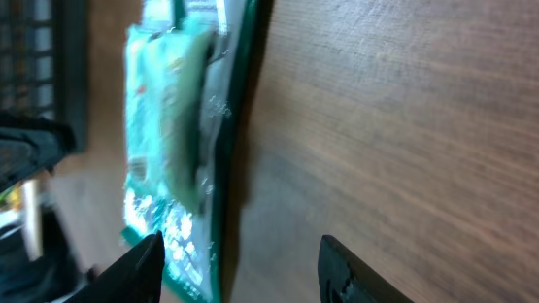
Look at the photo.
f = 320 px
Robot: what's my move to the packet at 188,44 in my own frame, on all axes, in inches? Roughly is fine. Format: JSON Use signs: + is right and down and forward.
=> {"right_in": -1, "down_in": -2, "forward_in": 5}
